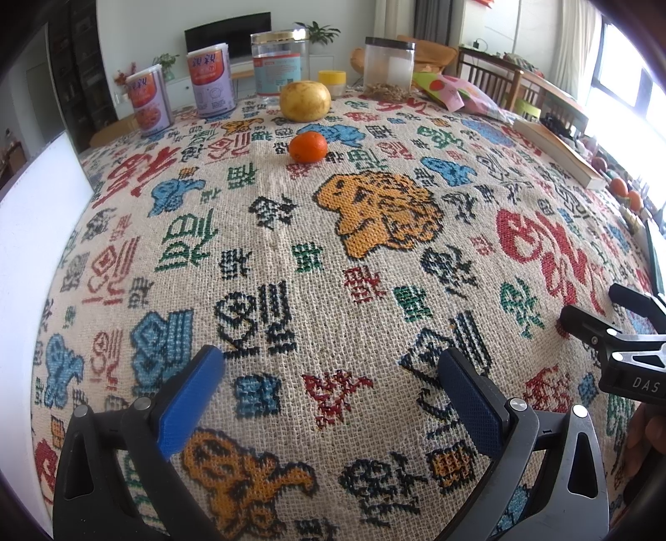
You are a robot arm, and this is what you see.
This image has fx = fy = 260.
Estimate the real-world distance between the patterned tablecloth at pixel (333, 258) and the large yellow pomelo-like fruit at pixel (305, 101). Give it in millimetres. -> 215 millimetres.
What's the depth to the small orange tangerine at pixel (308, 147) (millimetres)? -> 197 millimetres.
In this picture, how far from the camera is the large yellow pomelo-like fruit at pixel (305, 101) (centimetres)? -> 24.4 centimetres.
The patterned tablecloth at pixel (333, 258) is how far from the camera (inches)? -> 5.8 inches.
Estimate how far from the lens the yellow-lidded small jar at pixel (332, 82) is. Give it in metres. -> 0.325 metres.
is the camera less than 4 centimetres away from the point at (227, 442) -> No.
